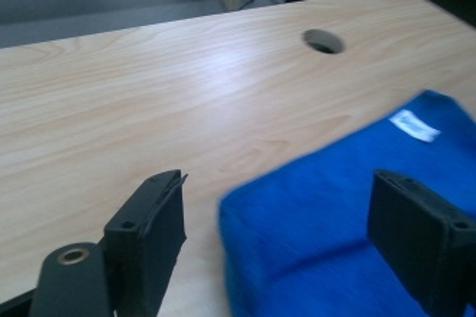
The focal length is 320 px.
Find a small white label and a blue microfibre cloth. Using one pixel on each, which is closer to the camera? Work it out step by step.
Small white label: pixel (405, 120), depth ≈ 27.9 cm
Blue microfibre cloth: pixel (319, 294), depth ≈ 17.4 cm
Compare the depths: 17.4 < 27.9
Closer: blue microfibre cloth
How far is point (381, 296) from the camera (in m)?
0.177
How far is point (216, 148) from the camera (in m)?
0.229
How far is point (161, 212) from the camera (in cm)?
7.9
